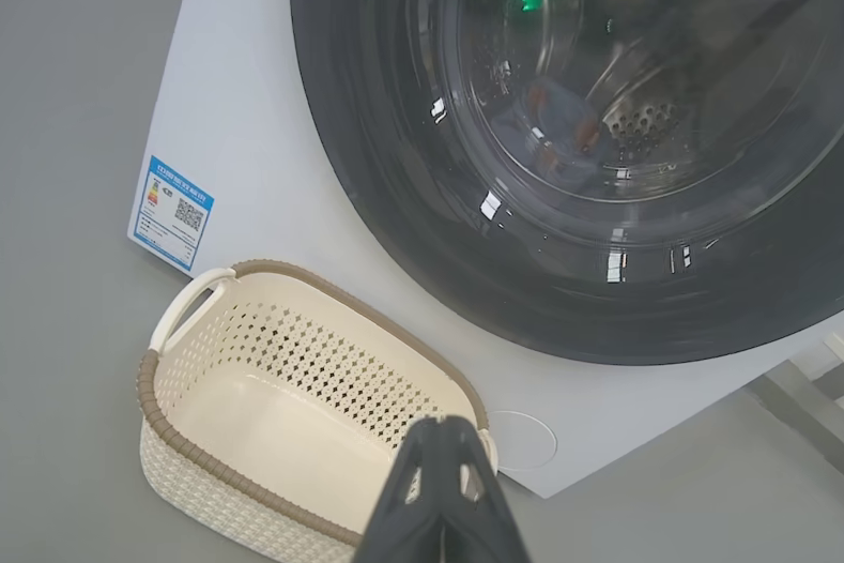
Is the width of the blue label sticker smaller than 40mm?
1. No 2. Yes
1.
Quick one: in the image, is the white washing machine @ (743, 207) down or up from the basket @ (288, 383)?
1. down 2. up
2.
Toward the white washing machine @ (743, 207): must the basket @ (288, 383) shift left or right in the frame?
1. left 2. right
2.
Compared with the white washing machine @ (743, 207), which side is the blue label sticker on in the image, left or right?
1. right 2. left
2.
